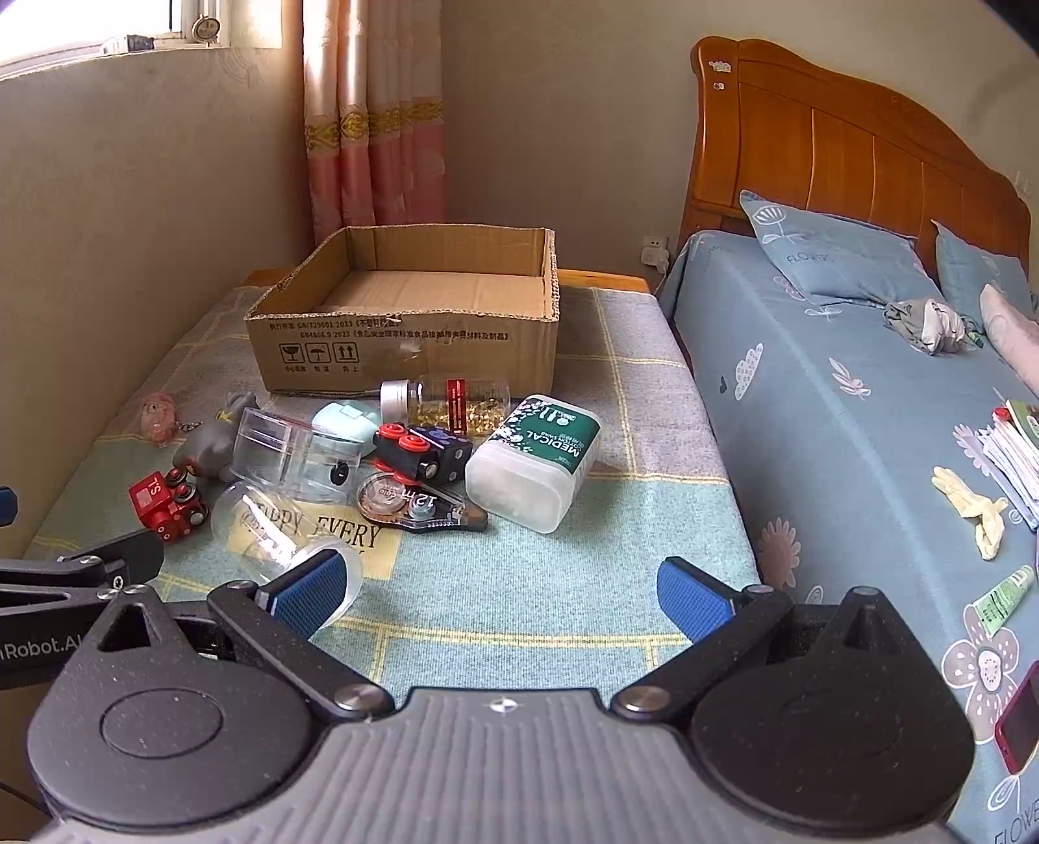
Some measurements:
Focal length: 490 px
**Tell me the width of the cotton swab box near column 533, row 465 in the real world.
A) 4.0 cm
B) 10.4 cm
C) 6.4 cm
D) 2.4 cm**
C) 6.4 cm

**Which lies at a shorter distance from the camera: the pill bottle or the bed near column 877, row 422?
A) the pill bottle
B) the bed**
A) the pill bottle

**Depth estimate for the cotton swab box near column 533, row 465, please.
A) 117.3 cm
B) 28.4 cm
C) 57.7 cm
D) 14.0 cm**
B) 28.4 cm

**Find the depth of the red toy engine.
A) 26.9 cm
B) 15.7 cm
C) 46.1 cm
D) 78.9 cm**
A) 26.9 cm

**Depth comparison between the empty cardboard box near column 403, row 325 and the tape dispenser: which is farther?
A) the tape dispenser
B) the empty cardboard box**
B) the empty cardboard box

